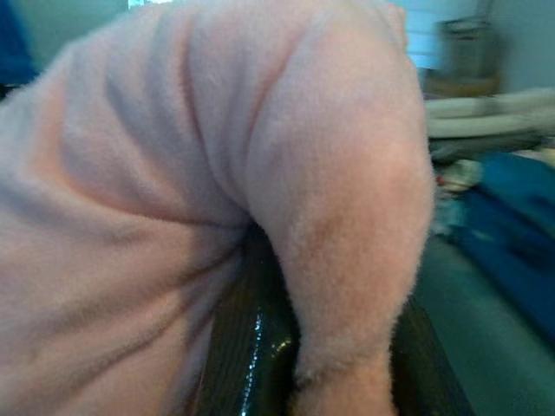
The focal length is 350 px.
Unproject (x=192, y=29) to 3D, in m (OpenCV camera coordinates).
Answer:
(-0.019, -0.040, 0.078)

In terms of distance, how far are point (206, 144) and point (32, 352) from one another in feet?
0.20

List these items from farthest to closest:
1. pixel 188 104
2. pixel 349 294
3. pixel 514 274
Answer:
pixel 514 274, pixel 188 104, pixel 349 294

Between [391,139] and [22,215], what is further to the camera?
[22,215]

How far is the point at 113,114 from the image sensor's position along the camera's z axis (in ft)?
0.28

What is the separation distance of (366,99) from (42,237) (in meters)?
0.08

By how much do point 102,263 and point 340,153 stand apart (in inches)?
2.37

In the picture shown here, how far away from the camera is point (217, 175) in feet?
0.26

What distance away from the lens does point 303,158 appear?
0.195ft

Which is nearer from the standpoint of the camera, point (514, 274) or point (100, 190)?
point (100, 190)

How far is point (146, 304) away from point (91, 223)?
0.02 m

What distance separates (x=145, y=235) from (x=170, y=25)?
0.164 ft

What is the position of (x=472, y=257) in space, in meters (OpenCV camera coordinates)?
(0.575, 0.148, 1.033)

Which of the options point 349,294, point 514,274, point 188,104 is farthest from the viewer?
point 514,274

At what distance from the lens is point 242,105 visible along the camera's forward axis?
70 millimetres

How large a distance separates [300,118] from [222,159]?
2.3 centimetres

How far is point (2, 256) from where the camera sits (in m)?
0.08

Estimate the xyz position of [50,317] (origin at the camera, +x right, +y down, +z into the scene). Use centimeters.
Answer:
(-5.1, 2.5, 7.9)

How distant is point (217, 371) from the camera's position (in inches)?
2.22

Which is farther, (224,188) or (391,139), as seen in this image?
(224,188)

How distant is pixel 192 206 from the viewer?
8.4cm

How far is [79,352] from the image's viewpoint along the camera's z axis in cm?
7.8

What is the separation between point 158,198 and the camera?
0.08 meters
